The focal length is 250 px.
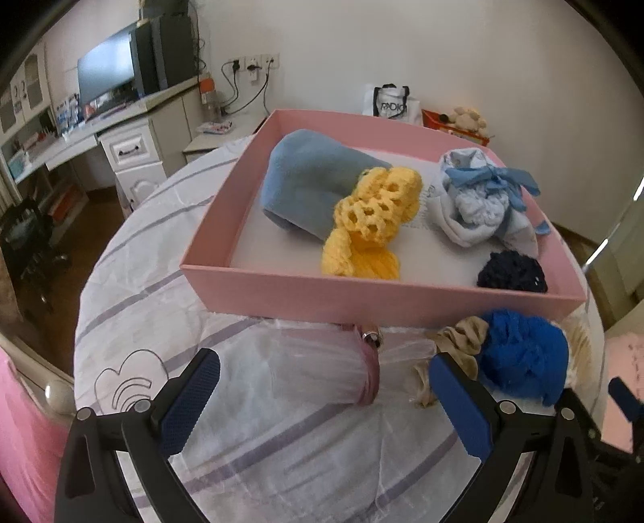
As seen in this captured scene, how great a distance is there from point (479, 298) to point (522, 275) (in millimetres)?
59

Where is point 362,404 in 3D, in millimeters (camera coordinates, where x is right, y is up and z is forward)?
(21, -74, 149)

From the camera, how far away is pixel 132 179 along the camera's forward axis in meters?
0.946

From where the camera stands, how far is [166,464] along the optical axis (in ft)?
0.146

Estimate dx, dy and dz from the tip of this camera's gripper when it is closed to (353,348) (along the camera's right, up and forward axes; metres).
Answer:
(0.014, -0.003, 0.019)

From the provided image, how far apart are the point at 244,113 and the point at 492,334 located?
1.652 m

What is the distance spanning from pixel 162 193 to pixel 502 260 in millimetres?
390

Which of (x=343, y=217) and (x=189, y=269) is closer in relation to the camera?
(x=189, y=269)

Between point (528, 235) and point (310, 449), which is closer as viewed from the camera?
point (310, 449)

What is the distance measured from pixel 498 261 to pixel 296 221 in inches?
6.82

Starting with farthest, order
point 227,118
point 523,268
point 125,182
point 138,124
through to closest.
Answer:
point 227,118, point 125,182, point 138,124, point 523,268

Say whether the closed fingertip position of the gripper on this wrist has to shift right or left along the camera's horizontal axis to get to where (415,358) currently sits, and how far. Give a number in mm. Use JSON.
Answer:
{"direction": "right", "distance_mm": 52}

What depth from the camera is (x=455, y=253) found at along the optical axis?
0.235 meters

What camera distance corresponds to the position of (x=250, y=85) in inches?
42.68

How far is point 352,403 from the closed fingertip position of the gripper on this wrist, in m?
0.047

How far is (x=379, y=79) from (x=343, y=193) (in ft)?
4.501

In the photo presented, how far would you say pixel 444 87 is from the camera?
1.020 m

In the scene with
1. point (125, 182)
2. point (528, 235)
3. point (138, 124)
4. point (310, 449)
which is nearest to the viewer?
point (310, 449)

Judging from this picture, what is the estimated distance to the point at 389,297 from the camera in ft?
0.496

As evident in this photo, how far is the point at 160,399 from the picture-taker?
68 mm

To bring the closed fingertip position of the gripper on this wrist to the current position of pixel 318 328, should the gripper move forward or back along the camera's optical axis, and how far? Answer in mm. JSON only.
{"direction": "forward", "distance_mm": 46}

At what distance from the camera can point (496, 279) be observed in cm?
17.7

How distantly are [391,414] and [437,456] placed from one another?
0.046 metres

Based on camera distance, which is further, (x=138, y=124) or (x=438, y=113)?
(x=438, y=113)

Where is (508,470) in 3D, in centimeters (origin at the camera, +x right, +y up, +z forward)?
(4.6, -4.7, 4.0)

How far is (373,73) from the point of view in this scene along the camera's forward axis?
1018 millimetres

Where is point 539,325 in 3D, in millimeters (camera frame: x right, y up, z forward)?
(156, -29, 141)
